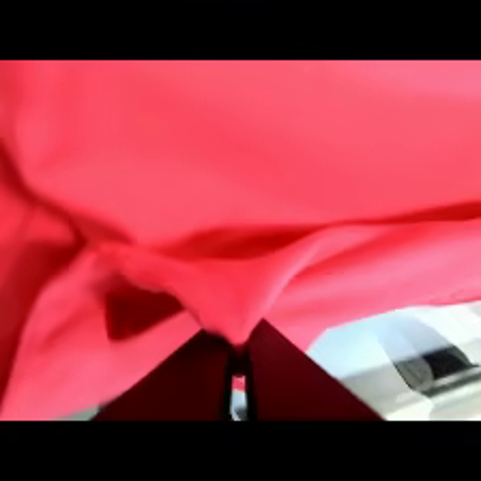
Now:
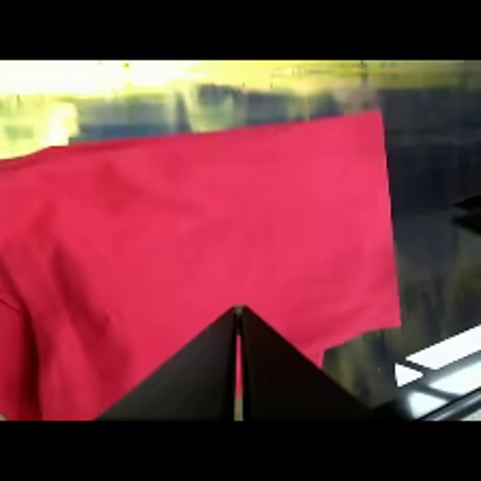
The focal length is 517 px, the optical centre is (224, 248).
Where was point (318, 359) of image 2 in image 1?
[474, 295]
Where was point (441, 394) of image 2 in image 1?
out of view
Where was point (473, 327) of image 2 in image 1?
out of view
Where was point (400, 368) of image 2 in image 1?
out of view
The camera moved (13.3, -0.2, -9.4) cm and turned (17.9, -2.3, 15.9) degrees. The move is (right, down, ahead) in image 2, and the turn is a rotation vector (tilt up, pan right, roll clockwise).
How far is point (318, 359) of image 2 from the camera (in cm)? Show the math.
In image 1: (474, 295)
Lens distortion: small
Corrected for the turn = (474, 295) rotated by (-17.9, 2.3, -15.9) degrees = (543, 386)
Parallax in x = 543 - 318 = 225 px
Pixels from centre = 543 - 224 = 319 px
Depth = (focal length * move right - pixels from centre * move ahead) / parallax = (517 * 13.3 - 319 * (-9.4)) / 225 = (6876.1 - (-2998.6)) / 225 = 9874.7 / 225 = 43.9 cm
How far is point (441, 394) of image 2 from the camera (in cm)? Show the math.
In image 1: out of view, so can't triangulate
Depth by eye ≈ 52.9 cm
